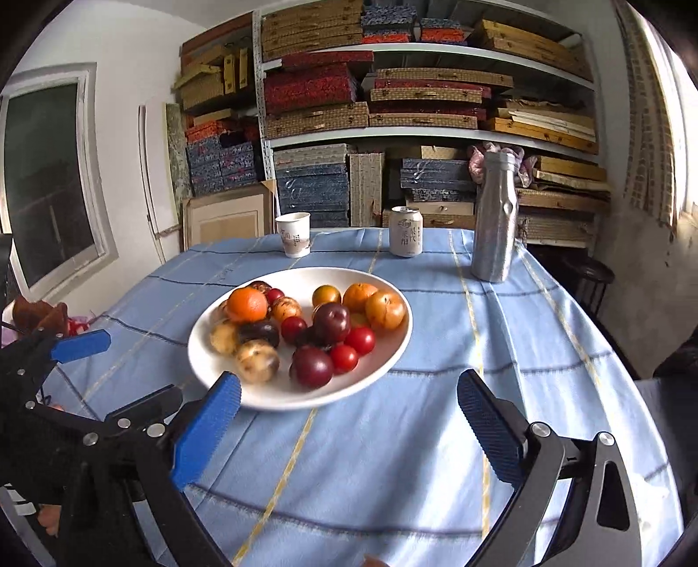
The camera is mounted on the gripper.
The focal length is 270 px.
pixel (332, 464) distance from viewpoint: 0.2 metres
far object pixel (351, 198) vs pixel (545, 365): pixel (351, 198)
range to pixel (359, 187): 1.3 metres
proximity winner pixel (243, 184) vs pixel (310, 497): pixel (310, 497)
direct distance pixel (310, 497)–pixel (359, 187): 1.4 metres
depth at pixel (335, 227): 1.5 metres
